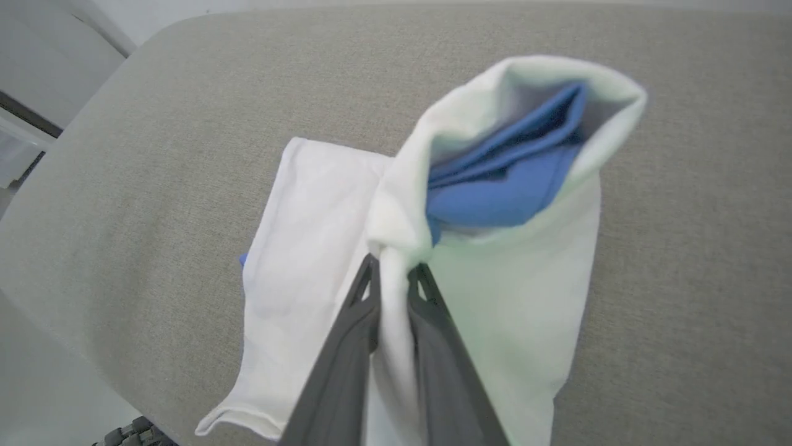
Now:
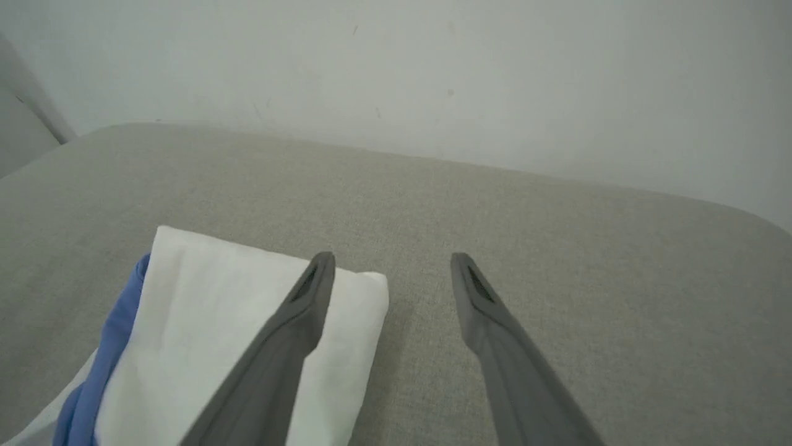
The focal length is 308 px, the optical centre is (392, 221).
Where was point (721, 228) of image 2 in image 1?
out of view
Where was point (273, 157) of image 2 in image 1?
[333, 27]
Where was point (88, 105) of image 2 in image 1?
[137, 10]
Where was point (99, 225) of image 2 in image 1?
[186, 127]
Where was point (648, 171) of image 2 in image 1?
out of view
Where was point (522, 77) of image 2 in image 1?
out of view
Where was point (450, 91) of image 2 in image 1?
out of view
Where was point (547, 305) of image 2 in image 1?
[690, 174]
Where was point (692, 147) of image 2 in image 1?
out of view
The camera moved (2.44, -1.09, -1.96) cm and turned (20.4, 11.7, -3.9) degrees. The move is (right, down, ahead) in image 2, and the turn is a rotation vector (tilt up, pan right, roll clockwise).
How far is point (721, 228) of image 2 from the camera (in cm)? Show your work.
Match in image 1: out of view, so can't triangulate
Estimated depth ≈ 31.0 cm
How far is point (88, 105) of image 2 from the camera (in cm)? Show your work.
Match in image 1: (137, 10)
Lens distortion: too large to triangulate
Estimated depth ≈ 80.3 cm
